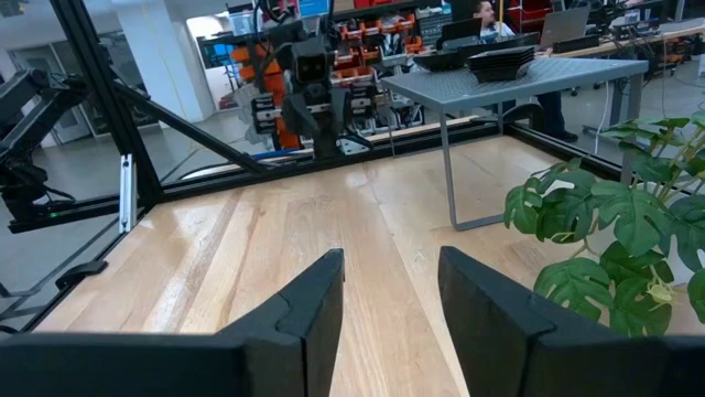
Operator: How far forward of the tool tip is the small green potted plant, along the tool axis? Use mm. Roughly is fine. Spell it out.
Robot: one hundred sixty millimetres
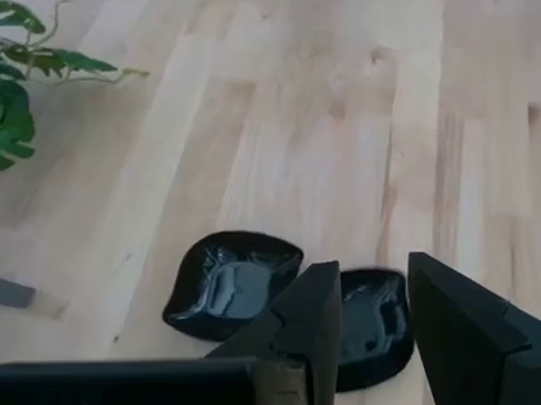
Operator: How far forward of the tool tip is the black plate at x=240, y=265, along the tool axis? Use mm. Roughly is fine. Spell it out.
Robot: one hundred eighty-three millimetres
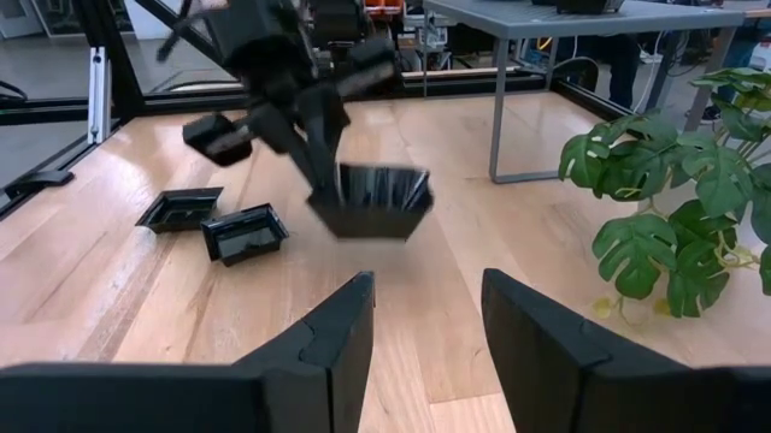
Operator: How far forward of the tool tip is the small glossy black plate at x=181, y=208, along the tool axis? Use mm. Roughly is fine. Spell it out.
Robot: two hundred fifty-four millimetres
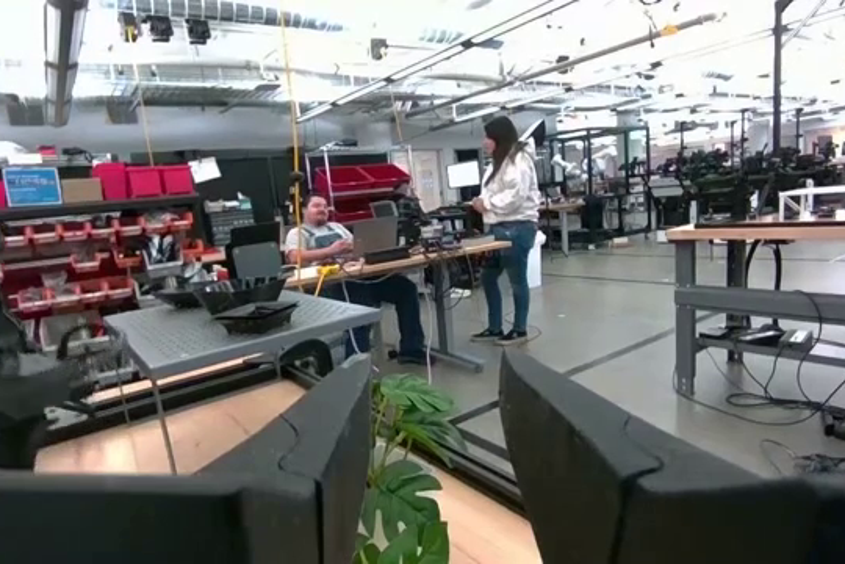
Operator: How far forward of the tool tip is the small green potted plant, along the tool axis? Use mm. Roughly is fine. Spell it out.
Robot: one hundred fifty-four millimetres
